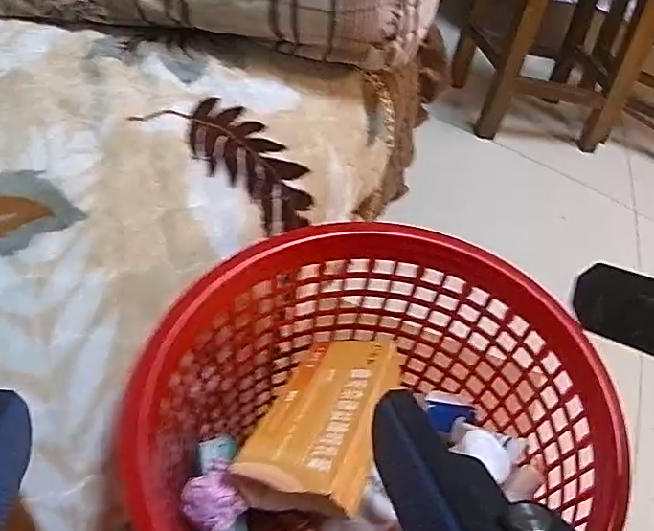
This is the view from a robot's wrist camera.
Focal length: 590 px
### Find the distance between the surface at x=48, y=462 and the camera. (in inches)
Roughly 7.9in from the viewpoint.

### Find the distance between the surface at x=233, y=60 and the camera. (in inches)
Roughly 15.9in from the viewpoint.

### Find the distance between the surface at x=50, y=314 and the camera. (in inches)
Roughly 9.4in from the viewpoint.

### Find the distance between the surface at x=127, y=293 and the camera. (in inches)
Roughly 10.2in from the viewpoint.

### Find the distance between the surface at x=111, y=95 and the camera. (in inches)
Roughly 13.3in from the viewpoint.

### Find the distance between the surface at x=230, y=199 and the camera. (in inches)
Roughly 12.4in from the viewpoint.

